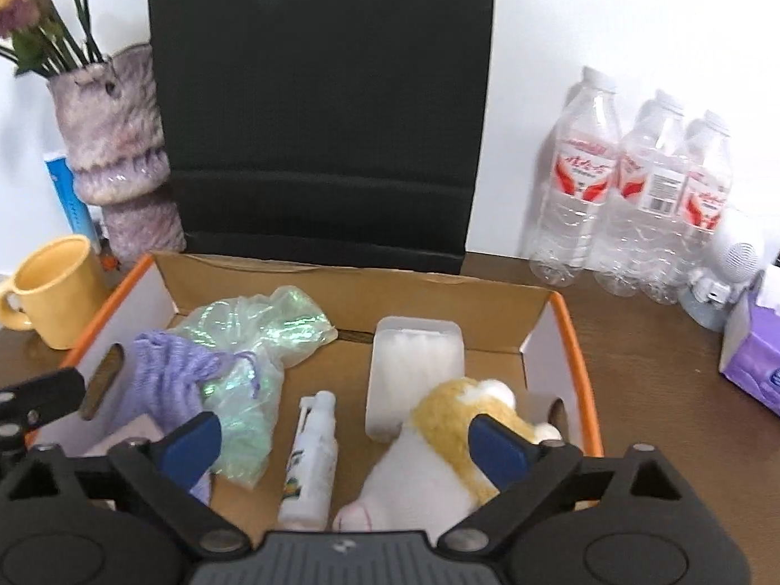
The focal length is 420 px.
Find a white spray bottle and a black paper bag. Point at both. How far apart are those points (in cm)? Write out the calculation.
White spray bottle: pixel (310, 466), depth ~ 23.2 cm
Black paper bag: pixel (318, 83), depth ~ 25.1 cm
Difference across the image ~ 24.7 cm
Depth difference = 25.1 - 23.2 = 1.9 cm
Straight-line distance = sqrt(difference across the image**2 + depth difference**2) = sqrt(24.7**2 + 1.9**2) = 24.8 cm
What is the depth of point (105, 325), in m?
0.27
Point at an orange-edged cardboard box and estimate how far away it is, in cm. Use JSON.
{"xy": [577, 357], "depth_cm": 23.0}
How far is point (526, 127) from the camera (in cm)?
34.0
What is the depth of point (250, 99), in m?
0.27
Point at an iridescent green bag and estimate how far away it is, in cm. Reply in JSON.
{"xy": [256, 340], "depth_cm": 27.7}
